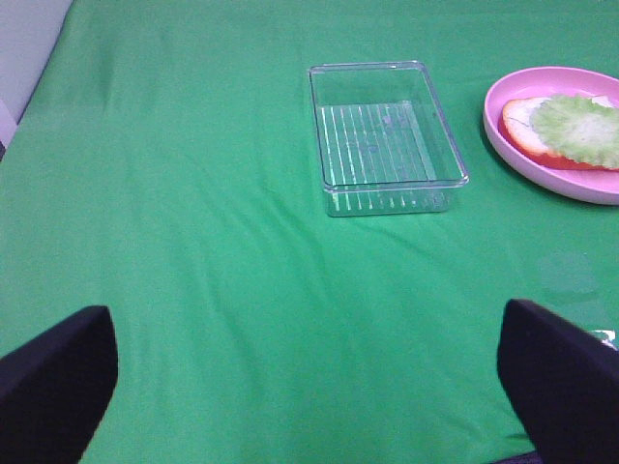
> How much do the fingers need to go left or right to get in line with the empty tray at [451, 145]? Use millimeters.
Right 144mm
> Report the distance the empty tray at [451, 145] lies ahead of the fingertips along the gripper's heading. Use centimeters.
35.3cm
